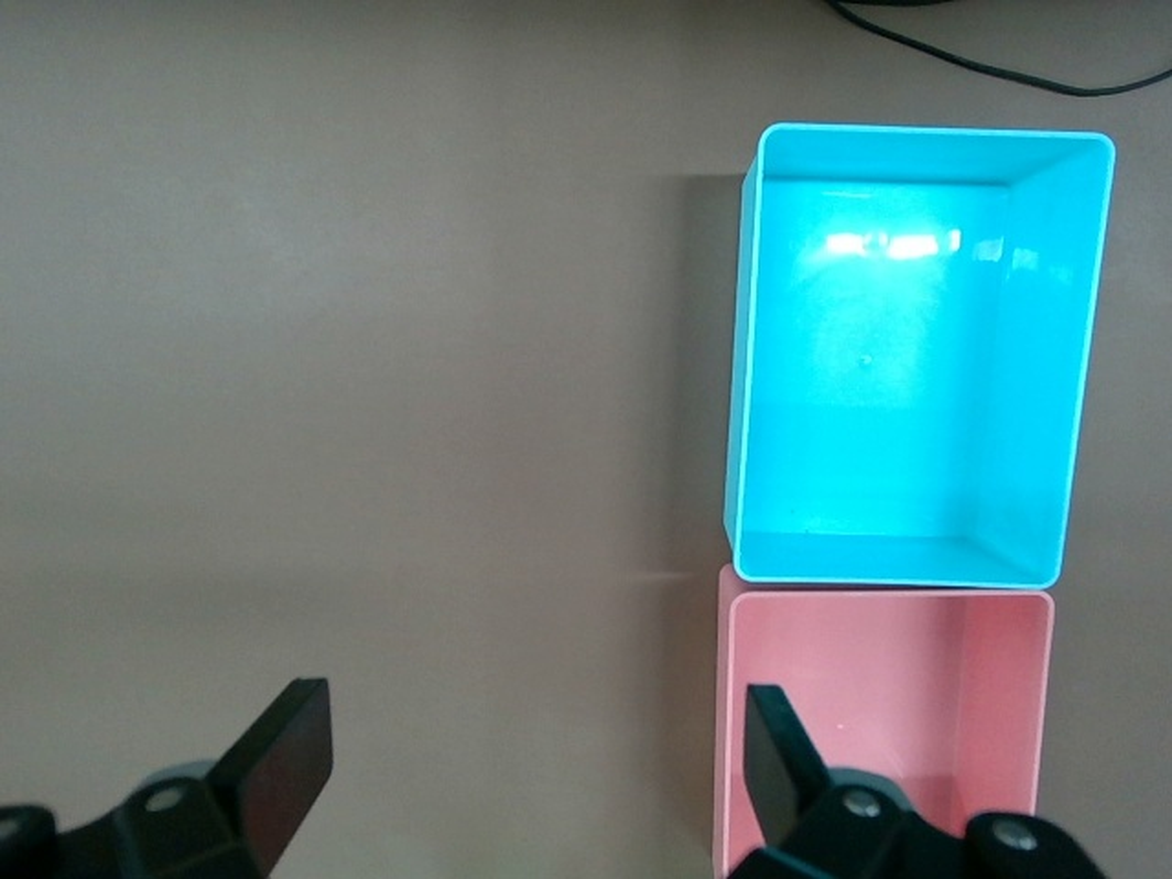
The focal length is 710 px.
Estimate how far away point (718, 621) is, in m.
0.623
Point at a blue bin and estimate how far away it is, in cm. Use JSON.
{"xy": [918, 282], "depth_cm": 58.7}
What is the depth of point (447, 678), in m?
0.637
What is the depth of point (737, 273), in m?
0.585
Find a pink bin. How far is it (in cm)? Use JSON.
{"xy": [912, 685], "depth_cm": 63.2}
